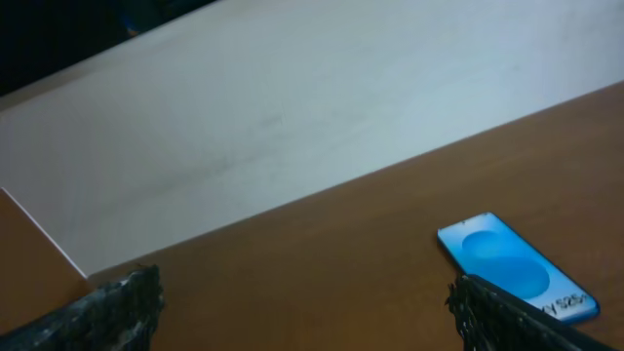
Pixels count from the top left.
I need to line up with the phone at (492,253). How far sideways?
Right 7.8in.
How much farther forward along the tool axis is the phone at (492,253) than the fingertips?
8.0in.
